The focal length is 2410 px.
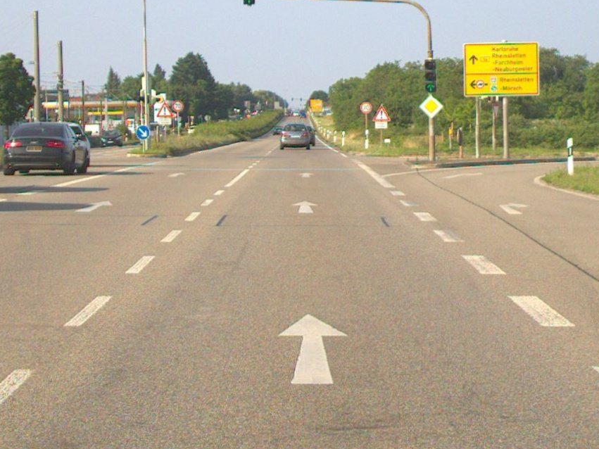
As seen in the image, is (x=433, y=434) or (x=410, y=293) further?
(x=410, y=293)

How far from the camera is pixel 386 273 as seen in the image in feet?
75.1

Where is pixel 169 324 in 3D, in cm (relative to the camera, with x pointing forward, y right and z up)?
(1734, -93, -71)

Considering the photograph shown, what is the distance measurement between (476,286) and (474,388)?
808 centimetres

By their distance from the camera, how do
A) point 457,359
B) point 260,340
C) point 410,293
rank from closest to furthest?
point 457,359 → point 260,340 → point 410,293

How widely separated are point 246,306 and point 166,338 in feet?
9.66

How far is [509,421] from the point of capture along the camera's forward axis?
11833 mm

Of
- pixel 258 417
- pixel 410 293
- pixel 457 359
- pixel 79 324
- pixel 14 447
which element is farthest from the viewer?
pixel 410 293

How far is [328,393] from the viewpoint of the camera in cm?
1290

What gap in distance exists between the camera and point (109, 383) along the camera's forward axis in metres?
13.4

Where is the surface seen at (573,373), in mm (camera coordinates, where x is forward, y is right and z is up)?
(14146, 1605, -866)

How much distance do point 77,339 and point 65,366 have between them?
162 centimetres

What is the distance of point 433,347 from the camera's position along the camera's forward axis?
15696mm

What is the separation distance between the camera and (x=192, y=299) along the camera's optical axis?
1965 cm

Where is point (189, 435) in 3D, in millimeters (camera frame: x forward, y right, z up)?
(11375, -515, -988)

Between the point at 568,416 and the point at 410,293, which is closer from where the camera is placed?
the point at 568,416

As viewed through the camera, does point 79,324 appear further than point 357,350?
Yes

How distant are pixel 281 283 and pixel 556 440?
1031 centimetres

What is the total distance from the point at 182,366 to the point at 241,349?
98cm

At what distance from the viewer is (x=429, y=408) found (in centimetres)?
1237

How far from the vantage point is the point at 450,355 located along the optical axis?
15.2m

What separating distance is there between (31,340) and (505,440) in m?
5.40

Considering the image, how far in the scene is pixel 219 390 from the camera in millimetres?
13228
